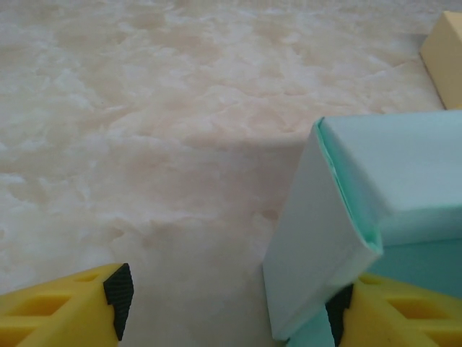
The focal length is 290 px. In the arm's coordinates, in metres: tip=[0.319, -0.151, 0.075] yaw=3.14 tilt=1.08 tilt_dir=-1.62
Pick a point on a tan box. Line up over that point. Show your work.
Tan box: pixel (447, 58)
Where the gripper would land: (216, 315)
Gap right in the picture ≈ 0.199 m
Gap up in the picture ≈ 0.206 m
Picture right, in the arm's axes = (cos(yaw), sin(yaw)) = (cos(3.14), sin(3.14)) = (-1.000, 0.002)
Picture up, in the arm's axes = (-sin(yaw), cos(yaw)) = (-0.002, -1.000)
Move = gap right * picture right + gap up * picture up = 0.199 * (-1.000, 0.002) + 0.206 * (-0.002, -1.000) = (-0.199, -0.206) m
Goal = tip + move = (0.319, -0.151) + (-0.199, -0.206) = (0.120, -0.357) m
Distance to move = sqrt((-0.199)^2 + (-0.206)^2) = 0.286 m
Lined up already (within 0.02 m)? 0.286 >= 0.02, so no
